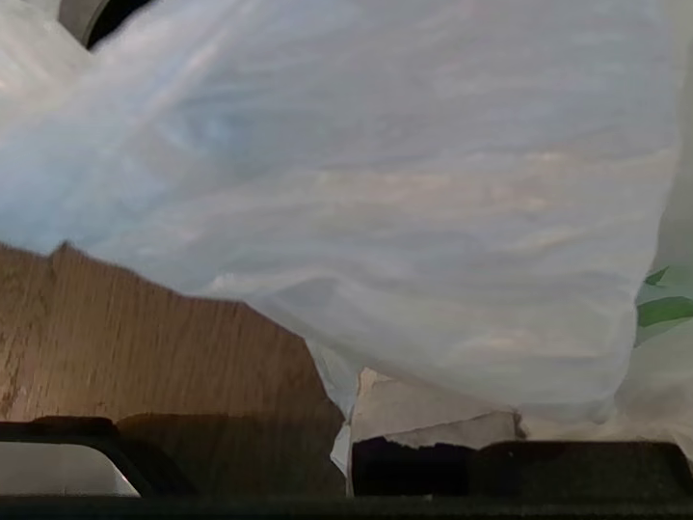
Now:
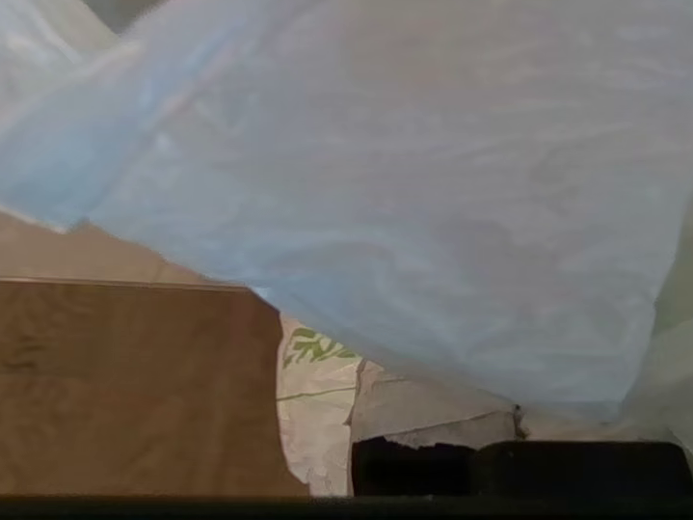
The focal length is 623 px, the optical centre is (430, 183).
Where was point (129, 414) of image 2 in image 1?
out of view
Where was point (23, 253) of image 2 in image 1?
out of view
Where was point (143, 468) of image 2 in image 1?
out of view
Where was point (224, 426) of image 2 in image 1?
out of view
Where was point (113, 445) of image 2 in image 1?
out of view
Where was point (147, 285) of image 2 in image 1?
out of view
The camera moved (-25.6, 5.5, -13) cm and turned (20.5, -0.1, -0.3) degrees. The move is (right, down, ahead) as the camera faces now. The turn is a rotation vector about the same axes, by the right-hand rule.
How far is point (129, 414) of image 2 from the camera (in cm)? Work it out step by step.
Same point in image 1: out of view, so can't triangulate
Depth ≈ 74.1 cm
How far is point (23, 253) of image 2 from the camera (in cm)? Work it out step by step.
Same point in image 1: out of view, so can't triangulate
Depth ≈ 89.1 cm
